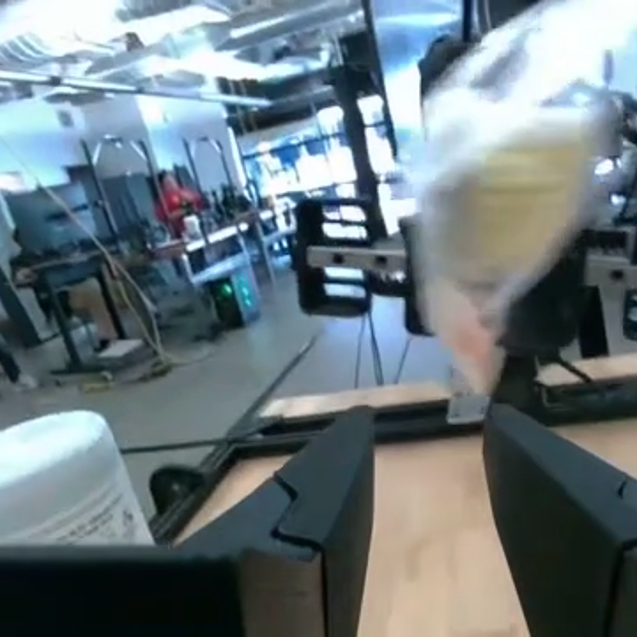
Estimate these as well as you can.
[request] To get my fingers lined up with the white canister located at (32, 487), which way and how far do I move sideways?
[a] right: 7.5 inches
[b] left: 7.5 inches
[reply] [b] left: 7.5 inches
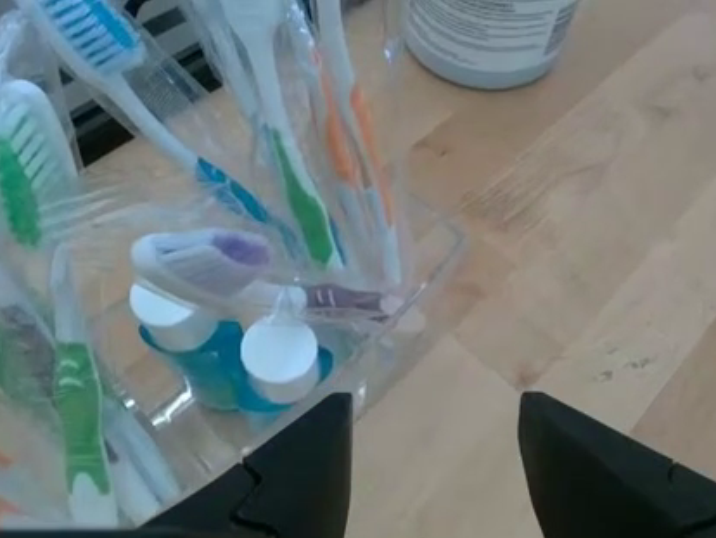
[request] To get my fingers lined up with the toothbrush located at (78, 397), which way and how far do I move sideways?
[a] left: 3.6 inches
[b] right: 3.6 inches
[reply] [a] left: 3.6 inches
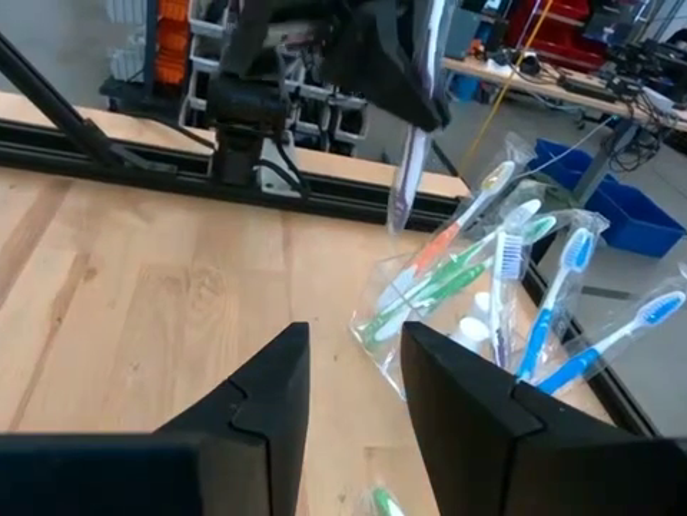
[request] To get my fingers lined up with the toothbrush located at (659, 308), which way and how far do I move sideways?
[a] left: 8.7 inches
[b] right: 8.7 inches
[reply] [b] right: 8.7 inches
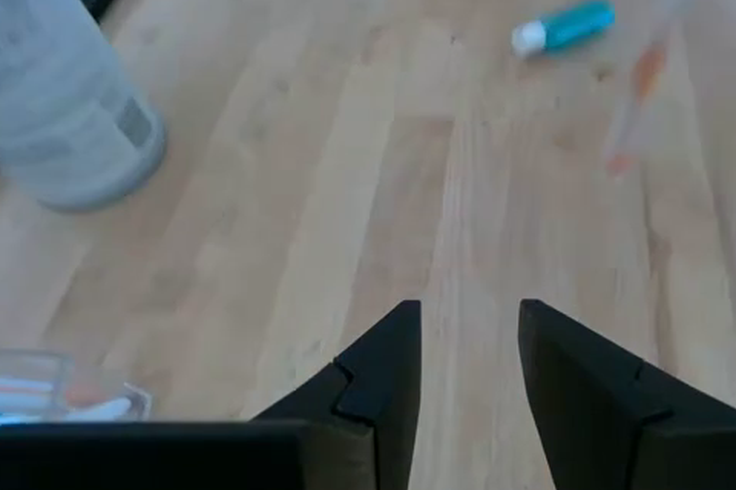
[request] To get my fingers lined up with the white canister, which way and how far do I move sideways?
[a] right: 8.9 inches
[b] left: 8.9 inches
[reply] [b] left: 8.9 inches
